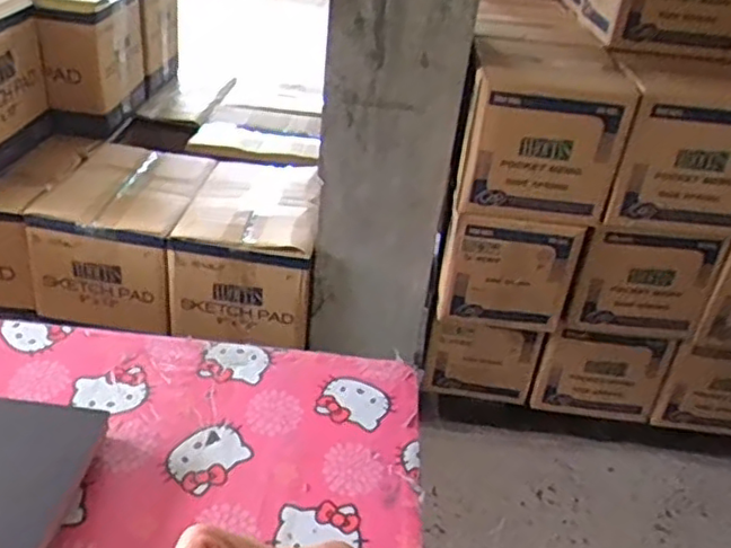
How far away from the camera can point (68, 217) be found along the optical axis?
5.411 feet

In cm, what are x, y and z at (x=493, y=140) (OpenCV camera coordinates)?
(25.2, -26.3, 138.2)

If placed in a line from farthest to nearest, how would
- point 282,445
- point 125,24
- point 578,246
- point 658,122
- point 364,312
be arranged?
point 125,24
point 364,312
point 578,246
point 658,122
point 282,445

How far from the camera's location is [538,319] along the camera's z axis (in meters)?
1.663

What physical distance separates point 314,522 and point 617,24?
4.081 ft

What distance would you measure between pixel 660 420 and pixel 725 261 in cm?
50.0

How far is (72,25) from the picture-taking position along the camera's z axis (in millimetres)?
1834

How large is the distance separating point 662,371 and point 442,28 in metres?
1.053

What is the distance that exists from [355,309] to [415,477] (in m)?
0.993

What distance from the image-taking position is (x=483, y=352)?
1775mm

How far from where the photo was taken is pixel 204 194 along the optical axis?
1.781m

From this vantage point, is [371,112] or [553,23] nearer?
[371,112]

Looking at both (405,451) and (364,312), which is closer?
(405,451)

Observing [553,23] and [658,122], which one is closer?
[658,122]

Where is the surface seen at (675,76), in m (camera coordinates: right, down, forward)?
(0.675, -0.431, 1.530)

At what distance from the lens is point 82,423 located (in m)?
0.695

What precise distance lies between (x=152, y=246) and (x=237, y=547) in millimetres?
1469

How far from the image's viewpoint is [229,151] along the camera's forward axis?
6.814 feet

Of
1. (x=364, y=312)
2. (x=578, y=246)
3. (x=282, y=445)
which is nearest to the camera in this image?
(x=282, y=445)

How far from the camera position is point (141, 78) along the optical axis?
2.189m

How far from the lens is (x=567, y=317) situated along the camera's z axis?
167.0cm

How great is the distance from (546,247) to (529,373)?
40.1 centimetres

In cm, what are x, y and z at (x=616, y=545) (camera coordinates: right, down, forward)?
(60.3, 65.1, 168.5)
